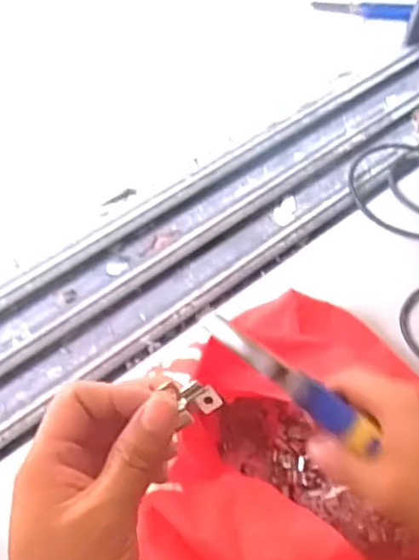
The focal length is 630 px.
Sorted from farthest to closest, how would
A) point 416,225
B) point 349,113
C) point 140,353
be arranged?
point 349,113 > point 416,225 > point 140,353

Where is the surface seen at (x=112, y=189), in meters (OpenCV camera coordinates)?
(-0.122, -0.114, 0.813)

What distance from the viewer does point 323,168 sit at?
0.820 meters

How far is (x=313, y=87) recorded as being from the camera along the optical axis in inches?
35.76

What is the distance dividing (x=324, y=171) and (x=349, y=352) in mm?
327

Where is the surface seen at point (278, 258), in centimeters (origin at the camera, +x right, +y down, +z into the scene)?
(8.3, -2.5, 74.8)

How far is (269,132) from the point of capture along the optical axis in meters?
0.833

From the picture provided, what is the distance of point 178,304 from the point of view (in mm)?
715

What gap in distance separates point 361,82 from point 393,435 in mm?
681

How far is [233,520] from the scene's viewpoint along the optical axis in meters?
0.474

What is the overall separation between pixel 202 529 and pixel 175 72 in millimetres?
691

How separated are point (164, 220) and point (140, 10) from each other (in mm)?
451

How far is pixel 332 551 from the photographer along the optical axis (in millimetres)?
441

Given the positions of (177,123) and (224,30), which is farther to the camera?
(224,30)

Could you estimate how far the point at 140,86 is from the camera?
943 millimetres

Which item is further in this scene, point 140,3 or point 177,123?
point 140,3

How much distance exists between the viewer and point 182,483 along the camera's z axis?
0.522 metres

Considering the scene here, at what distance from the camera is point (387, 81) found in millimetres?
908

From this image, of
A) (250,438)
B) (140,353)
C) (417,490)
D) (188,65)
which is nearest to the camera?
(417,490)

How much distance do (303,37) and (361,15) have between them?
0.103 m

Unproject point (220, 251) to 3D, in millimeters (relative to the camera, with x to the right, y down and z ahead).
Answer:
(13, -34, 750)

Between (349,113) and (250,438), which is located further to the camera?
(349,113)

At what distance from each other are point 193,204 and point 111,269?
13.6 centimetres
